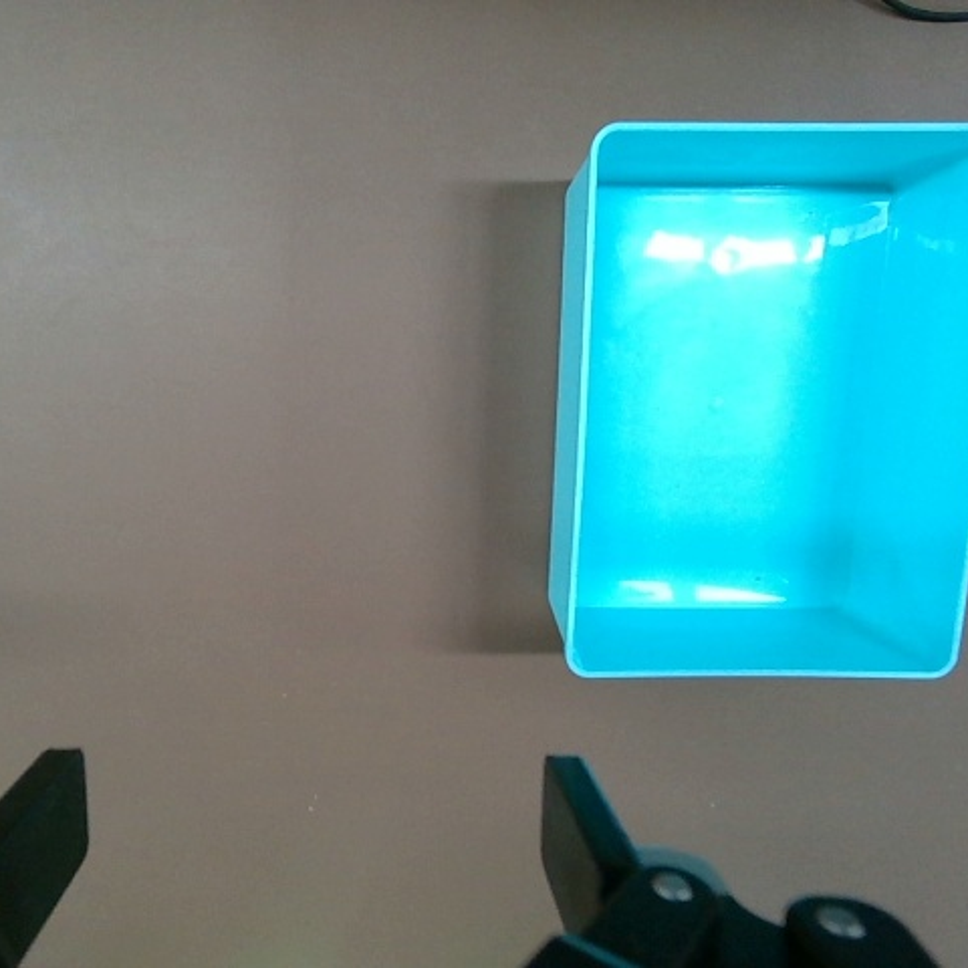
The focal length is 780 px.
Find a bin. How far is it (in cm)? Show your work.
Position in the image: (579, 402)
Endpoints: (781, 124), (781, 676)
Apparent size = 676 - 124 = 552 px
Actual size ≈ 32.1 cm
Distance = focal length · actual size / apparent size = 780 · 32.1 / 552 = 45.4 cm
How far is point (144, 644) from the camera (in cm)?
58.2
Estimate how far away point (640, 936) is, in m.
0.094
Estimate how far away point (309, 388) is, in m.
0.547
